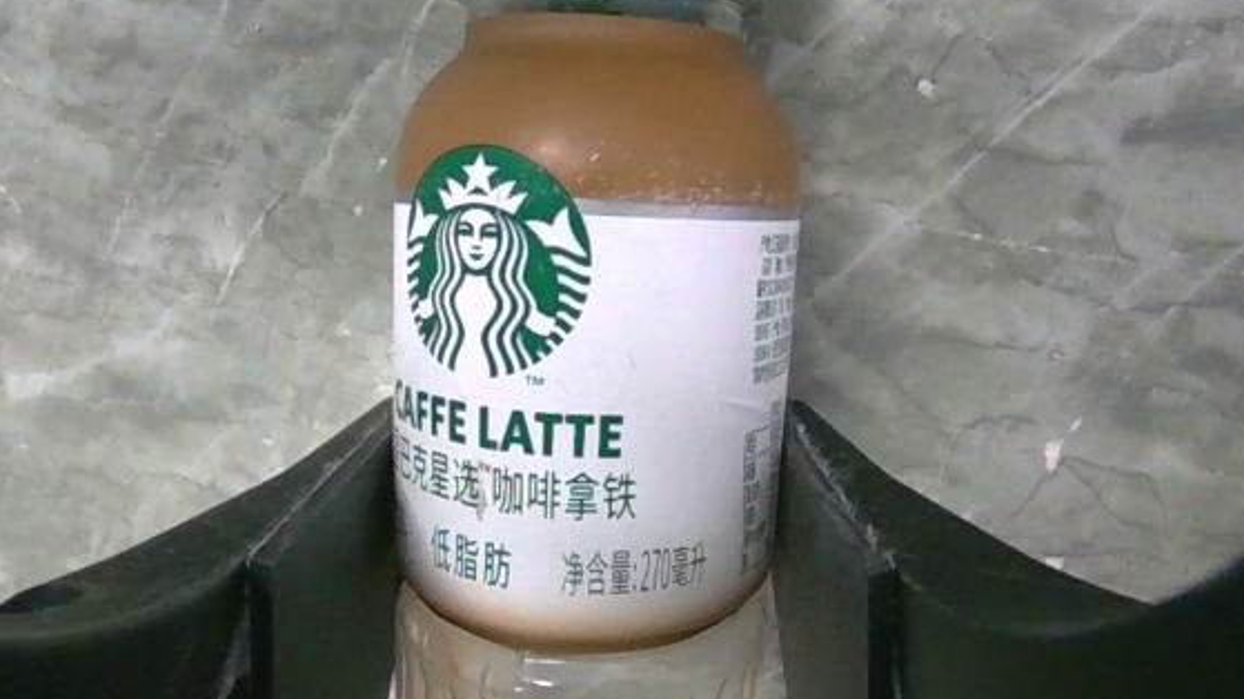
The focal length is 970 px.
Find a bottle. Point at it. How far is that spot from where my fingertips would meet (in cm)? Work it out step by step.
Where the fingertips would meet: at (598, 422), depth ≈ 14.9 cm
Bottle: at (595, 159), depth ≈ 10.0 cm
Forward = object depth - fingertip depth = 10.0 - 14.9 = -4.9 cm
Right of the fingertips ≈ 0.1 cm
Down from the fingertips ≈ -3.3 cm
Distance = sqrt(forward^2 + right^2 + down^2) = sqrt((-4.9)^2 + 0.1^2 + (-3.3)^2) = 5.9 cm
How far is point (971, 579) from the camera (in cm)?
7.7
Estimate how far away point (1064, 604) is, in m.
0.068
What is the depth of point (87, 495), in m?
0.181
